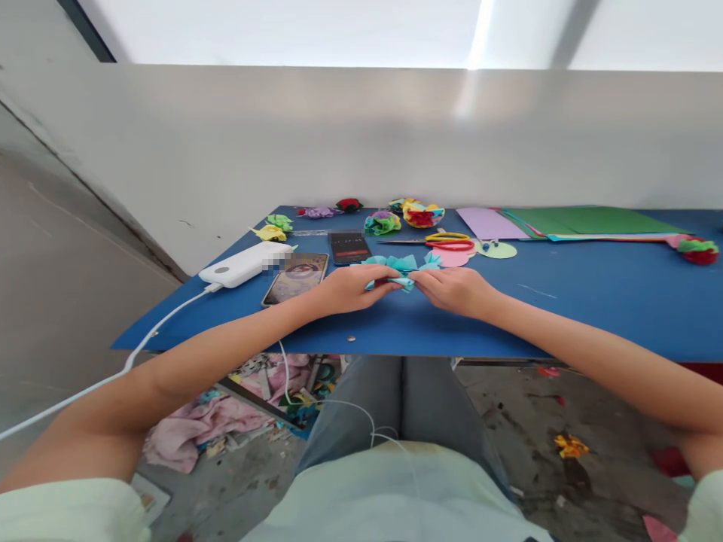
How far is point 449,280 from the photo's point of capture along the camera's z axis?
0.274 meters

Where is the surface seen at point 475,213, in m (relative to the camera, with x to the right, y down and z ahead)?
(0.323, -0.216, 0.642)

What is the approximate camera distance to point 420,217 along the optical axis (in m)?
0.536

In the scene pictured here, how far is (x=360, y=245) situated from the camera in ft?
1.644

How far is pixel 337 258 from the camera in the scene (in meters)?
0.463

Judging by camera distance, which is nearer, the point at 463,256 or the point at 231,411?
the point at 463,256

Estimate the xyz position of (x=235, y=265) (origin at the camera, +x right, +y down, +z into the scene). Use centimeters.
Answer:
(-20.5, -1.2, 41.6)

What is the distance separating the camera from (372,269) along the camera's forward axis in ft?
0.972

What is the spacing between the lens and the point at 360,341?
0.296 m

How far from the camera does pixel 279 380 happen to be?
3.188 ft

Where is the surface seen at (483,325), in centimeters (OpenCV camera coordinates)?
(15.9, 9.4, 29.7)

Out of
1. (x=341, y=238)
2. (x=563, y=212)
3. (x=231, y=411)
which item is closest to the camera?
(x=341, y=238)

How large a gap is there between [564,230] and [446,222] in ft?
0.932

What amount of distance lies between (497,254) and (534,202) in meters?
0.401

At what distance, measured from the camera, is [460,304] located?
0.894ft

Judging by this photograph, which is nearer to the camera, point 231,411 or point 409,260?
point 409,260

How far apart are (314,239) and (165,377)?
1.306ft

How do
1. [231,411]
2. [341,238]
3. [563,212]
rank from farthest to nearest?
[231,411] > [563,212] > [341,238]

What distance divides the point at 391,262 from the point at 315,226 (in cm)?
30.0

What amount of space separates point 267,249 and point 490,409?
45.19 inches

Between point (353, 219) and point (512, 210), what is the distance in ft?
1.552

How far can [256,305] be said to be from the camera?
356 millimetres
